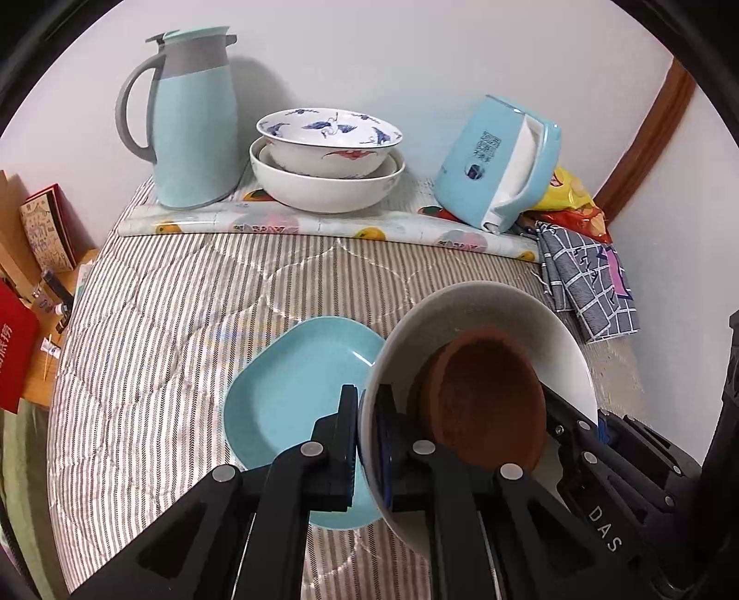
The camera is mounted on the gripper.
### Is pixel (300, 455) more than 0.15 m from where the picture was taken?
No

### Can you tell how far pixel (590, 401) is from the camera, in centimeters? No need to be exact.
11 cm from the camera.

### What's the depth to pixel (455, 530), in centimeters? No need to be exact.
Roughly 5 cm from the viewpoint.

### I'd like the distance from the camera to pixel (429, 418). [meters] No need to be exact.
Pixel (429, 418) sits about 0.09 m away.

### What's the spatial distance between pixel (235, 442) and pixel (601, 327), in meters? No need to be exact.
About 0.44 m apart.

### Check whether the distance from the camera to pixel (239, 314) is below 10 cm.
No

